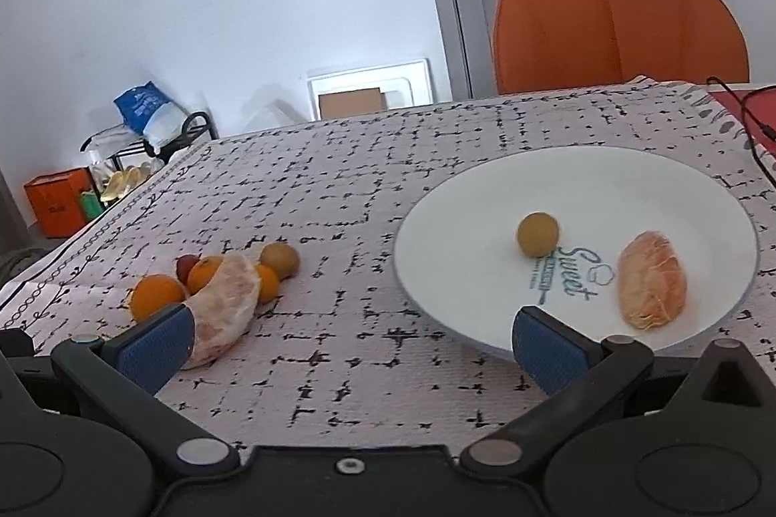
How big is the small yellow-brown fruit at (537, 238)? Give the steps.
Real size ≈ 2.7 cm
Opposite edges: (537, 212), (537, 257)
Apparent size = 257 - 212 = 45 px
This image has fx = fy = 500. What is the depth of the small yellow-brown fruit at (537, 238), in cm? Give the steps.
Distance = focal length × real size / apparent size = 500 × 2.7 / 45 = 30.0 cm
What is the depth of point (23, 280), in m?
0.417
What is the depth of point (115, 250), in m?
0.425
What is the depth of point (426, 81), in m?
1.779
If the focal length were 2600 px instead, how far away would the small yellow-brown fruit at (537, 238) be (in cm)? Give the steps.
Distance = focal length × real size / apparent size = 2600 × 2.7 / 45 = 156.0 cm
